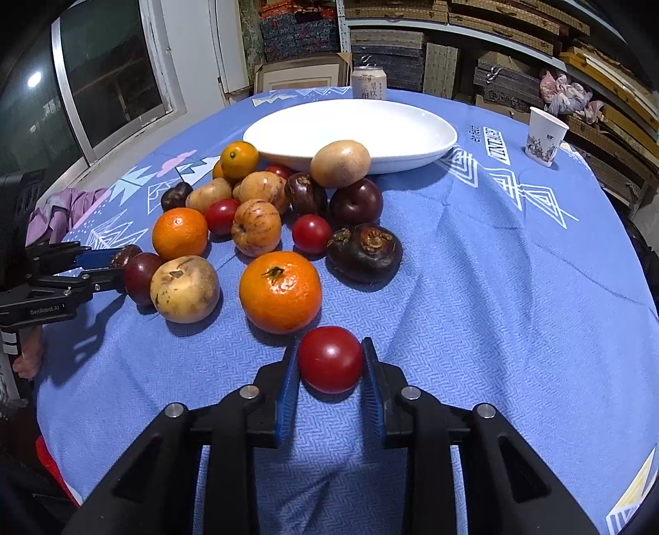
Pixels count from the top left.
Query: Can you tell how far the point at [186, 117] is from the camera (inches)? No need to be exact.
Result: 41 in
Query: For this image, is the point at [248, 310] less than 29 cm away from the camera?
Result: Yep
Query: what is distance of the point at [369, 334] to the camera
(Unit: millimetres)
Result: 138 mm
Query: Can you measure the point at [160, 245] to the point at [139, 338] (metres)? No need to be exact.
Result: 0.07 m
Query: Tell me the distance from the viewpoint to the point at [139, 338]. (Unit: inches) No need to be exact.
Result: 6 in
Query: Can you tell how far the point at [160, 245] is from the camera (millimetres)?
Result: 156 mm
